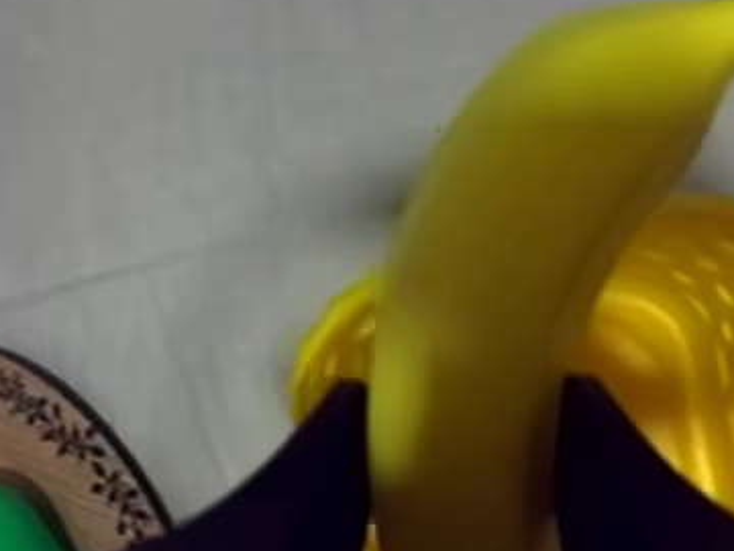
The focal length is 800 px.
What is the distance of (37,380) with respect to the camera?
377mm

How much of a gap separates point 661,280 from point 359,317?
0.470 feet

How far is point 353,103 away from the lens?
14.87 inches

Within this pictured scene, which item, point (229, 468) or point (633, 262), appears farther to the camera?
point (229, 468)

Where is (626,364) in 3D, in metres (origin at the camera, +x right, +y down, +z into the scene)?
(0.114, 0.040, 0.335)

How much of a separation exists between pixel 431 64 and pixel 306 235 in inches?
3.99

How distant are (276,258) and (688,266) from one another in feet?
0.612

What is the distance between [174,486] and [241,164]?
0.524ft

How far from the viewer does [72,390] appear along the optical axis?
383 millimetres

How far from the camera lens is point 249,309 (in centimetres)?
37.4

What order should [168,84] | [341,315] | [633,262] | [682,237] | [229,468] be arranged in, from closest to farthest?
[341,315] → [682,237] → [633,262] → [229,468] → [168,84]

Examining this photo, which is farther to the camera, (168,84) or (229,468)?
(168,84)

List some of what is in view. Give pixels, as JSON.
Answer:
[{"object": "banana", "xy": [543, 260]}]

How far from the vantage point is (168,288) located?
1.258ft

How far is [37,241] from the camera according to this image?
0.403 m

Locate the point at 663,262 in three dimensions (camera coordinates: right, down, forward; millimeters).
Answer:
(121, -5, 308)

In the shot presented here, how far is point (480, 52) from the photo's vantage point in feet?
1.211

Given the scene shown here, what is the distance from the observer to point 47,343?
39.3cm
